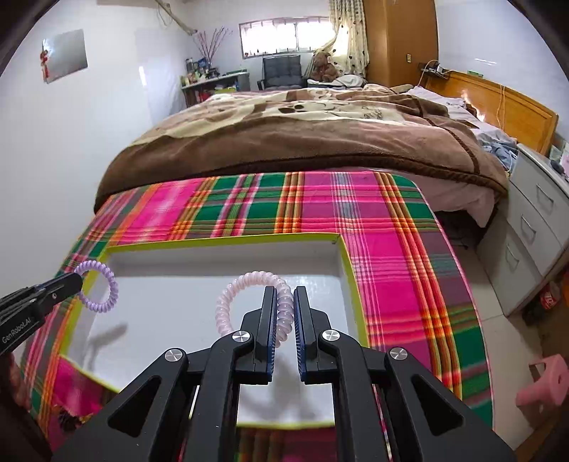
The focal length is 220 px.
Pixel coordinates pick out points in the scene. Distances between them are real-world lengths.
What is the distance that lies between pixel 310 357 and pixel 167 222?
28.3 cm

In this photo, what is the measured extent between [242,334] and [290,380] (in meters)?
0.087

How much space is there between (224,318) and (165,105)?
2.456 m

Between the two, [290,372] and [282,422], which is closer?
[282,422]

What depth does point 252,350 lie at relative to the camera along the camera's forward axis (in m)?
0.075

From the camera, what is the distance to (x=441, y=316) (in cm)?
14.8

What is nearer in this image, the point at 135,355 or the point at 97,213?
the point at 135,355

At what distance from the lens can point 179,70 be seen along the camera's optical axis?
5.905ft

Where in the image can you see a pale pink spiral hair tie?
[231, 302]

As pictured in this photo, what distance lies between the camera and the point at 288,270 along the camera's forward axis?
7.98 inches

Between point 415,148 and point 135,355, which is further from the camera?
point 415,148

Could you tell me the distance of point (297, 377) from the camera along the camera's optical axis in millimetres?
135

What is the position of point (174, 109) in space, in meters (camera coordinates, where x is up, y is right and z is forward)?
(1.421, -1.197, 1.893)

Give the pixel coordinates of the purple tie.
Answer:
(103, 291)

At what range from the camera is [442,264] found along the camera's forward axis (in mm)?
186

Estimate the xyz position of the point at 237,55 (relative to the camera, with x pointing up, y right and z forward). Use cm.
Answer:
(229.5, -56.7, 198.9)

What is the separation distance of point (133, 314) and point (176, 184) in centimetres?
25.9

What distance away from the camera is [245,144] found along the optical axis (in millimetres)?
627

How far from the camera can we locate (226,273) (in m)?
0.207
